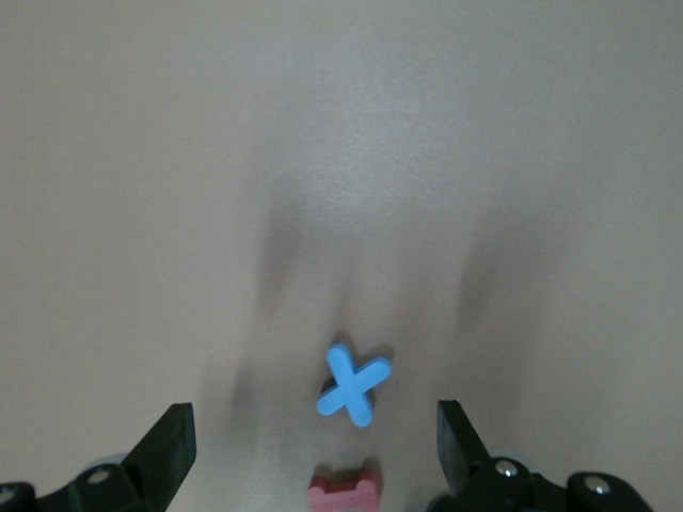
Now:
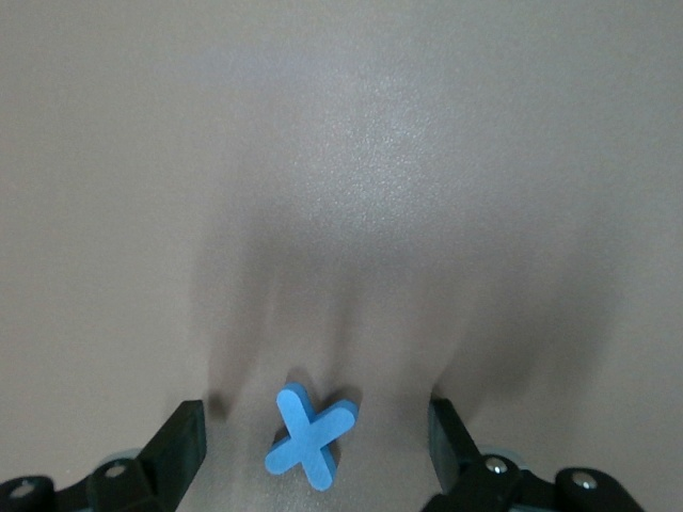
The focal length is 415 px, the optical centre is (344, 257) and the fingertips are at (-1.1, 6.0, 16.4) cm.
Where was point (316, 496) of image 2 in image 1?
[356, 432]
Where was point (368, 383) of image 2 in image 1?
[399, 343]
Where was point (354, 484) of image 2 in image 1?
[387, 423]
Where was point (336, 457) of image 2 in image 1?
[373, 400]
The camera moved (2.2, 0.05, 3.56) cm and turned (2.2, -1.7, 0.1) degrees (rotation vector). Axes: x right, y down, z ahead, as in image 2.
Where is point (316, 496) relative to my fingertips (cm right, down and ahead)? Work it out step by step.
Same point in image 1: (356, 432)
Lens distortion: small
With the camera's turn undone = (356, 432) rotated by (-2.2, 1.7, -0.1) degrees = (369, 451)
Shift in x = 369 - 316 = 53 px
Pixels from centre = 369 - 344 = 25 px
Depth = (focal length * move right - pixels from centre * move ahead) / shift = (415 * 2.2 - 25 * 3.56) / 53 = (913 - 89) / 53 = 824 / 53 = 15.5 cm
Right of the camera = (x - centre x) * depth / focal length = (316 - 344) * 15.5 / 415 = -1.0 cm
Down from the camera = (y - centre y) * depth / focal length = (496 - 257) * 15.5 / 415 = 8.9 cm
From the fingertips = (right, down, depth) - fingertips = (-1.0, 8.9, 15.5) - (-1.1, 6.0, 16.4) = (0.1, 2.9, -0.9) cm
Between the fingers? no
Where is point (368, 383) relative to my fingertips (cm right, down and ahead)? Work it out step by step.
Same point in image 1: (399, 343)
Lens distortion: small
With the camera's turn undone = (399, 343) rotated by (-2.2, 1.7, -0.1) degrees = (412, 360)
Shift in x = 412 - 368 = 44 px
Pixels from centre = 412 - 344 = 68 px
Depth = (focal length * move right - pixels from centre * move ahead) / shift = (415 * 2.2 - 68 * 3.56) / 44 = (913 - 242.08) / 44 = 670.92 / 44 = 15.2 cm
Right of the camera = (x - centre x) * depth / focal length = (368 - 344) * 15.2 / 415 = 0.9 cm
Down from the camera = (y - centre y) * depth / focal length = (383 - 257) * 15.2 / 415 = 4.6 cm
From the fingertips = (right, down, depth) - fingertips = (0.9, 4.6, 15.2) - (-1.1, 6.0, 16.4) = (2.0, -1.4, -1.2) cm
Between the fingers? maybe
